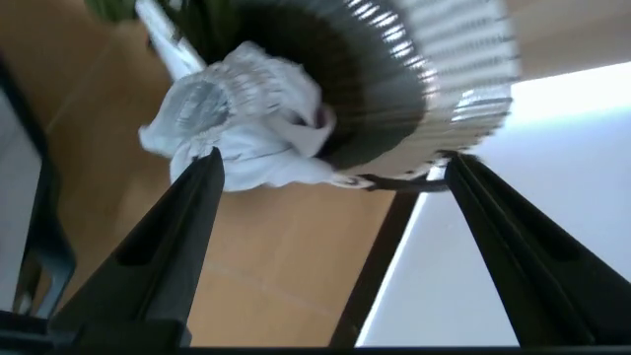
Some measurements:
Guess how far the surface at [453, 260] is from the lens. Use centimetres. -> 76.7
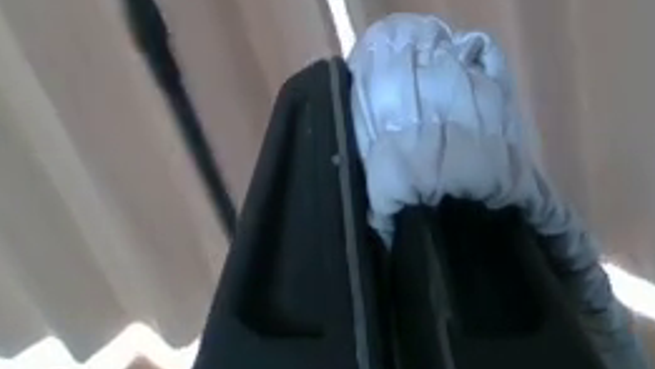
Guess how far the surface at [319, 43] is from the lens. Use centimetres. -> 102.9
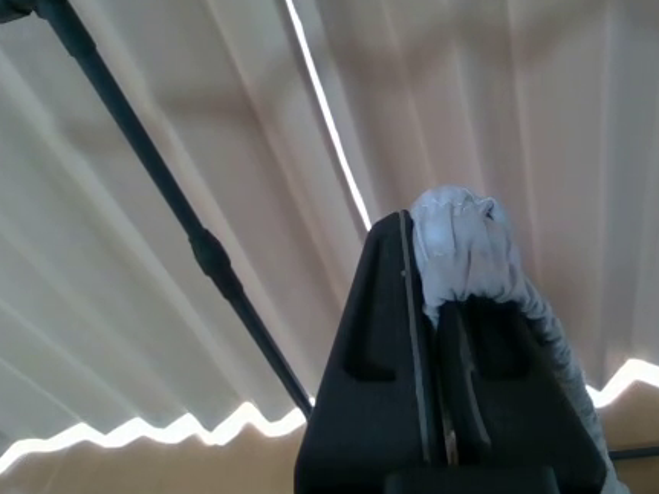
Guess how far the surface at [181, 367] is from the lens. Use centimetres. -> 129.0
